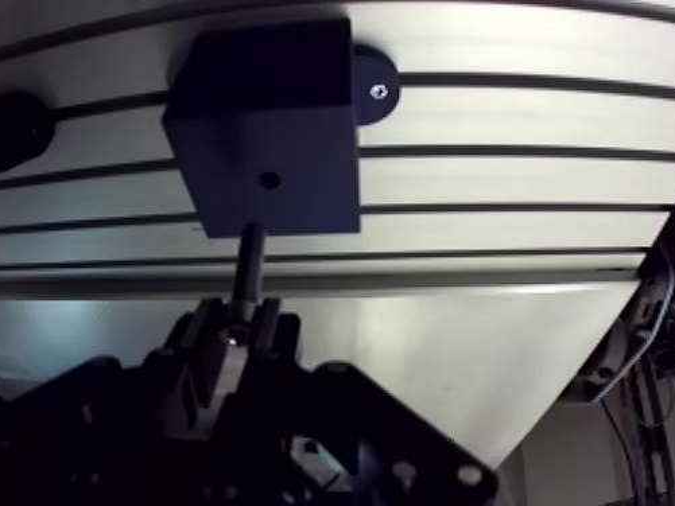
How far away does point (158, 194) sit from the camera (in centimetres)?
32.3

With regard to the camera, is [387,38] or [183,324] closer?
[183,324]

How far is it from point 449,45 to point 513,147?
86mm

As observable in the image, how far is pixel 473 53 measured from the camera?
0.236 m

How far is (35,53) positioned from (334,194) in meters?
0.184

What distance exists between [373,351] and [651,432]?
2.154m

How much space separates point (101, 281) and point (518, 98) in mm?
350

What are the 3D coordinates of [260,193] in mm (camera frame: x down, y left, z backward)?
(-26, 33, -219)

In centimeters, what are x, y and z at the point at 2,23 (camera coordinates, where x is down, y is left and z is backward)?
(-12.3, 17.7, -21.1)

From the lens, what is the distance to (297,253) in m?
0.370

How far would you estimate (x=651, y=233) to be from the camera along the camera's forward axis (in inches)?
13.41

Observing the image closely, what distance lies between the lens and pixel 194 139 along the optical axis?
0.196m

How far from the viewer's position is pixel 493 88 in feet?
0.829

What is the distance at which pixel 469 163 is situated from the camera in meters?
0.298

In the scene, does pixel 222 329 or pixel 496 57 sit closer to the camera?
pixel 222 329

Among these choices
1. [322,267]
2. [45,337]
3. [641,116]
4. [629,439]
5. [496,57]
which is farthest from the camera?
[629,439]

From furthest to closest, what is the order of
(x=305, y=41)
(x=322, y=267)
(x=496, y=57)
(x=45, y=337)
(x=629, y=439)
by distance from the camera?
(x=629, y=439), (x=45, y=337), (x=322, y=267), (x=496, y=57), (x=305, y=41)

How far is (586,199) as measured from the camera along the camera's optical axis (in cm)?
31.6

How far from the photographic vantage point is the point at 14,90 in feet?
0.818

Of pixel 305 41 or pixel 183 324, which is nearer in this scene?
pixel 183 324

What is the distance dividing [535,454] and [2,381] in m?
2.144

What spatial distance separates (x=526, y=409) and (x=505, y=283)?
11.61 inches

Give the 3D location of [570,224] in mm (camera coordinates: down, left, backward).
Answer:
(-21, -164, -337)
